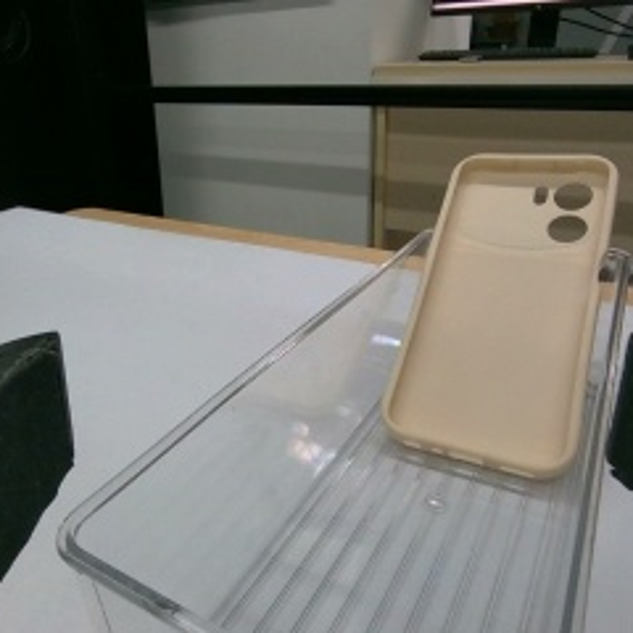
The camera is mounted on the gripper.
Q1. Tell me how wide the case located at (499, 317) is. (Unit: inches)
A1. ~3.1 in.

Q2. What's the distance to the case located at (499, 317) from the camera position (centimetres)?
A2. ~26.7 cm.

